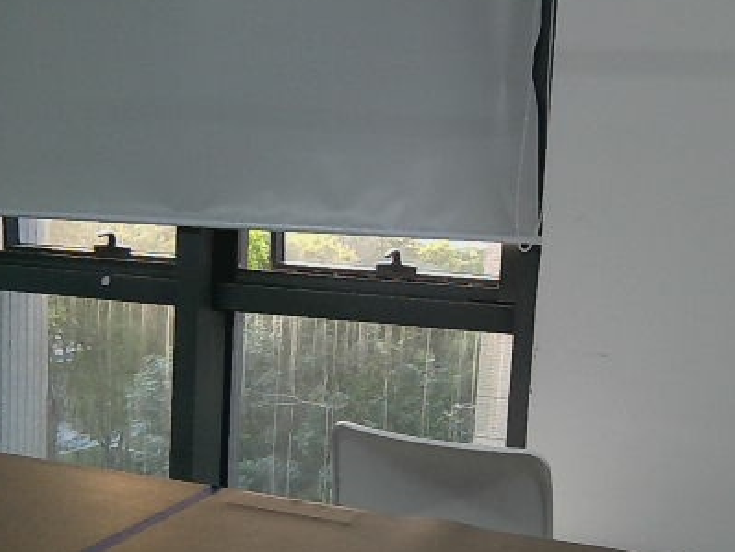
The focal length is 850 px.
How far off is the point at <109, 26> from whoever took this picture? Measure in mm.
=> Roughly 2178 millimetres.
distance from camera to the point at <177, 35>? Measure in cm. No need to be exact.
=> Roughly 213 centimetres.
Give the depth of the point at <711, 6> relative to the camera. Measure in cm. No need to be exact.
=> Roughly 154 centimetres.
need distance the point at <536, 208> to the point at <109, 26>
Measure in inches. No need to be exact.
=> Roughly 45 inches.
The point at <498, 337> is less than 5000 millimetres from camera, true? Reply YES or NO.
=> YES.
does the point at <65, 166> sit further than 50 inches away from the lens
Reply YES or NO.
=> YES.
